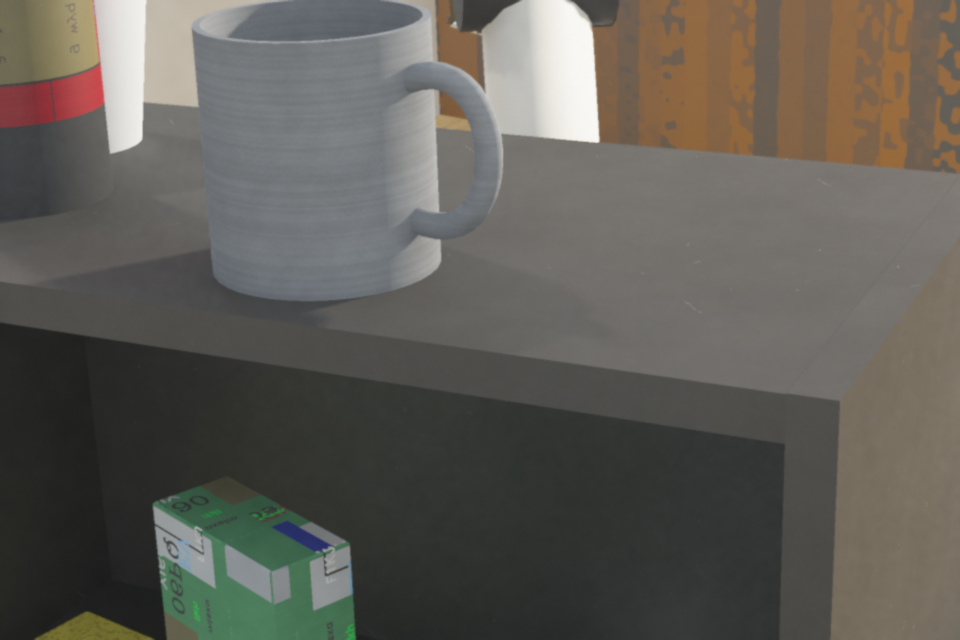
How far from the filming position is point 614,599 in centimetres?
93.4

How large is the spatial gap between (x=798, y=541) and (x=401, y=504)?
421 millimetres

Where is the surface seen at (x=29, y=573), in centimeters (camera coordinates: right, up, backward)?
(-25.2, -14.2, -101.4)

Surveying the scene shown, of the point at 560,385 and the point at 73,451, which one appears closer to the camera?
the point at 560,385

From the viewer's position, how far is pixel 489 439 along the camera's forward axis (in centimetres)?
93.5

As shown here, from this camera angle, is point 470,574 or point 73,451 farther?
point 73,451

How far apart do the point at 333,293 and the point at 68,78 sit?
7.19 inches

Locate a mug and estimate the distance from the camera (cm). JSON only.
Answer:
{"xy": [330, 147], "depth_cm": 64.0}

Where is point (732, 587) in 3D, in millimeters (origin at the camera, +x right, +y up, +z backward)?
(125, -133, -901)

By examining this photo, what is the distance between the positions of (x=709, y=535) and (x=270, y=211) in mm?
343

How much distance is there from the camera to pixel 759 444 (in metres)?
0.87

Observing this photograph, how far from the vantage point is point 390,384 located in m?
0.95

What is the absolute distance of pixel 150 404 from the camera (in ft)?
3.37

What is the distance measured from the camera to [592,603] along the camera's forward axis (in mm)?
940

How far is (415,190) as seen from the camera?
664mm

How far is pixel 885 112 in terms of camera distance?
15.417 ft

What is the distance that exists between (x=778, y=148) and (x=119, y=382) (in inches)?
160.79

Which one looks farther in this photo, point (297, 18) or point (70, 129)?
point (70, 129)
